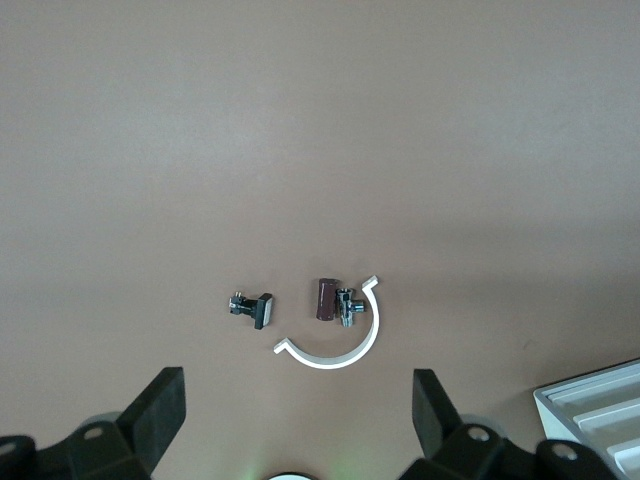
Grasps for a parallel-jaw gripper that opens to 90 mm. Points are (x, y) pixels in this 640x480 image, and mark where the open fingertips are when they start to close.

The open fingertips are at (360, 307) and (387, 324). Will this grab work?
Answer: No

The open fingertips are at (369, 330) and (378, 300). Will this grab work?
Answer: No

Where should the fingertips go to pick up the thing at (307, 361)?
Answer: [[336, 344], [353, 370]]

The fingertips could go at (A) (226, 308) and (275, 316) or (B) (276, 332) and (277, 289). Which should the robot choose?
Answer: A

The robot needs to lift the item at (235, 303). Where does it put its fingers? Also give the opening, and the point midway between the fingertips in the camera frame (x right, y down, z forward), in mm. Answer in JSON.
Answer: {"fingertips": [[260, 286], [260, 332]], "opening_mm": 78, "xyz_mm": [-100, 104, 616]}

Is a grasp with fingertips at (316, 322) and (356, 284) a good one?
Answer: Yes

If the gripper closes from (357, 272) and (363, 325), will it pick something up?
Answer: No

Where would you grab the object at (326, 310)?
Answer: [[334, 274], [338, 327]]

